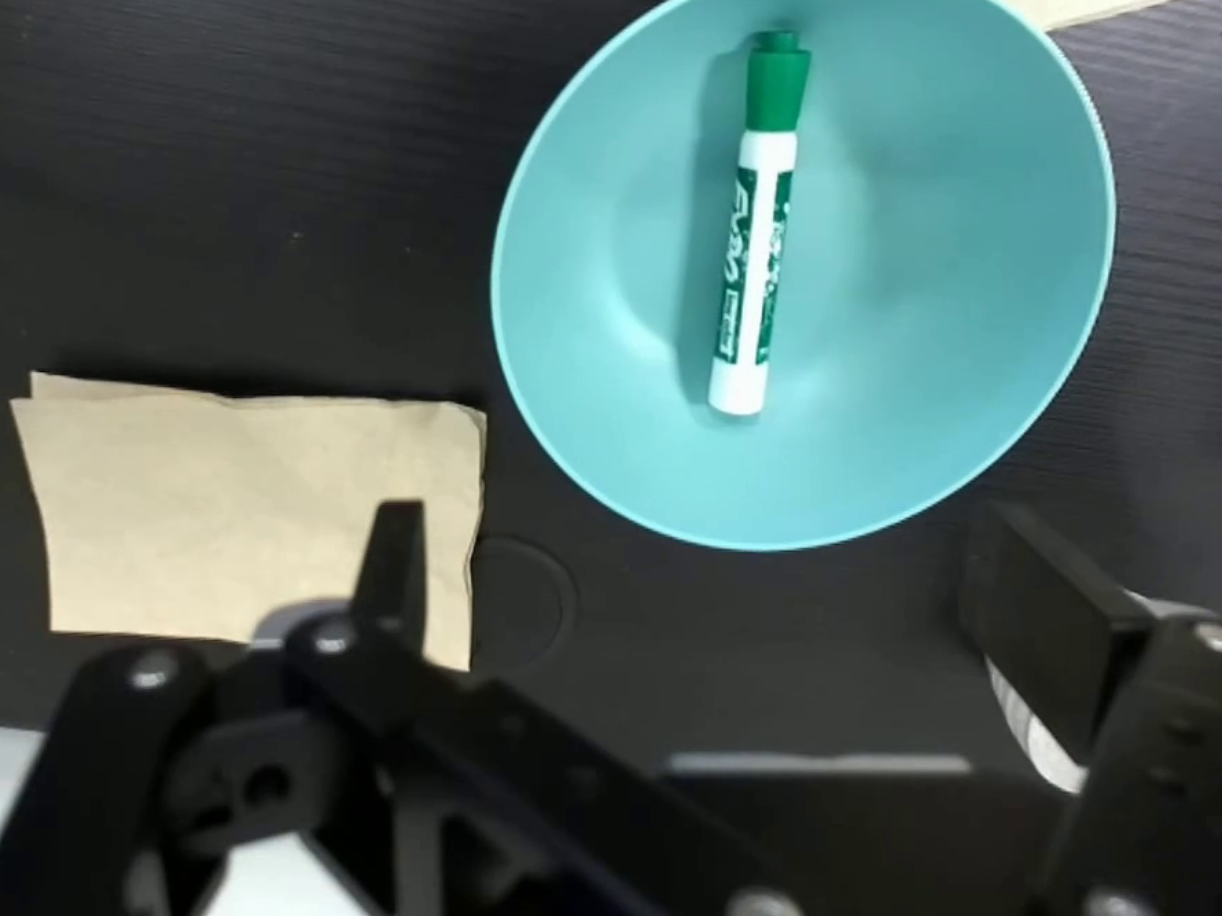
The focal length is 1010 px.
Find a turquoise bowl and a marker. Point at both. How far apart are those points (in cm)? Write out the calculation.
Turquoise bowl: at (952, 197), depth ~ 32.0 cm
Marker: at (780, 59), depth ~ 28.4 cm
Offset across the image ~ 7.1 cm
Depth offset = 32.0 - 28.4 = 3.6 cm
Straight-line distance = sqrt(offset across the image**2 + depth offset**2) = sqrt(7.1**2 + 3.6**2) = 8.0 cm
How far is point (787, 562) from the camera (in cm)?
39.7
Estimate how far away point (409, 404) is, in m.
0.354
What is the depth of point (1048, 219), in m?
0.297
